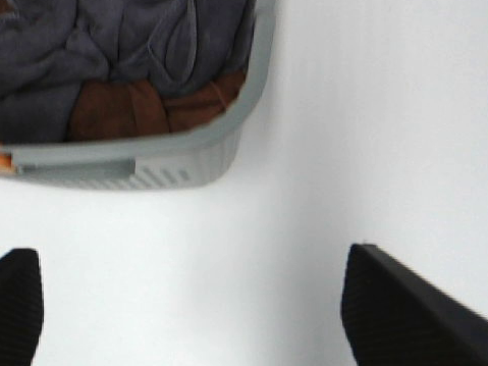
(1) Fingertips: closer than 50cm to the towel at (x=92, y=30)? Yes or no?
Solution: Yes
